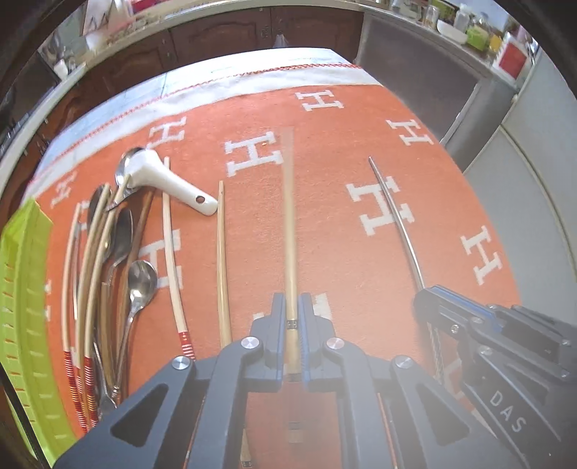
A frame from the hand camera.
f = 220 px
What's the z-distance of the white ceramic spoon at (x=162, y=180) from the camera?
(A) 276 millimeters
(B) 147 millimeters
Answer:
B
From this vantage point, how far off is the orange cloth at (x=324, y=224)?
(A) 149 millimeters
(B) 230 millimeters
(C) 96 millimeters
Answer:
A
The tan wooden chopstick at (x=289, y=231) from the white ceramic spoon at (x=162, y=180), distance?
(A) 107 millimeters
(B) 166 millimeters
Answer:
A
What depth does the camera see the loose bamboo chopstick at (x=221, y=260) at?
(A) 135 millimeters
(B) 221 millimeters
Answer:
A
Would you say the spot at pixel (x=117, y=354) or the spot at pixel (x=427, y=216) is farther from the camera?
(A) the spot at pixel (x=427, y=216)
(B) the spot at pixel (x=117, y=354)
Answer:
A
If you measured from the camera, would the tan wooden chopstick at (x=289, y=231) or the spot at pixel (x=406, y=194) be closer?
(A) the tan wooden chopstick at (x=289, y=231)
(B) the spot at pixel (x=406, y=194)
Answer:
A
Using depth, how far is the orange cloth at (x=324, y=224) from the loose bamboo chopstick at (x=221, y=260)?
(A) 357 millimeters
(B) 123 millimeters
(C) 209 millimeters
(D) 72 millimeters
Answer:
D
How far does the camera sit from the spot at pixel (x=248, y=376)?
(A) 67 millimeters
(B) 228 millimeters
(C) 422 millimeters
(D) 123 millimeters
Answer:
A
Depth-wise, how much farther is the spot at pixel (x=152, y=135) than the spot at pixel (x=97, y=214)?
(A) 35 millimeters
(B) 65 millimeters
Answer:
B
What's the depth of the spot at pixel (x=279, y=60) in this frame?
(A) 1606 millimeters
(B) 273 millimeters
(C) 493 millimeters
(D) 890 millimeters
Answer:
B
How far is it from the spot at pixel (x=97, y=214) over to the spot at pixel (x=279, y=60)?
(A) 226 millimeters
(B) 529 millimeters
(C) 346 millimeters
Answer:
C
